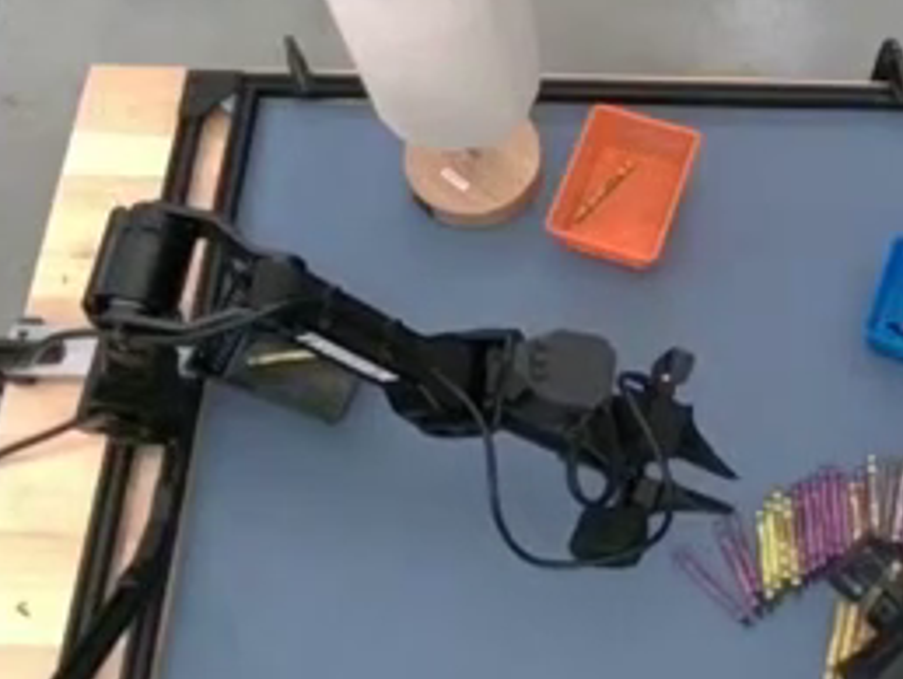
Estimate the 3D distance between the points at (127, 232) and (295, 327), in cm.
11.9
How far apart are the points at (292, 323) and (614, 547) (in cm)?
29.6
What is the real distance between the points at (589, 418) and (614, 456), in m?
0.04
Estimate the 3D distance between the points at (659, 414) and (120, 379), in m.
0.43
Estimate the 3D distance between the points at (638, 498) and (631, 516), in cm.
1.8
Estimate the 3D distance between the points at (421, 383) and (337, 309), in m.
0.09
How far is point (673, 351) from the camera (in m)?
0.93
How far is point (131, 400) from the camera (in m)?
0.90
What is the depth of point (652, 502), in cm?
87.5
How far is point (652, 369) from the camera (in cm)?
85.9
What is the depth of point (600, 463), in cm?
88.4
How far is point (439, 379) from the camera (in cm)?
83.2
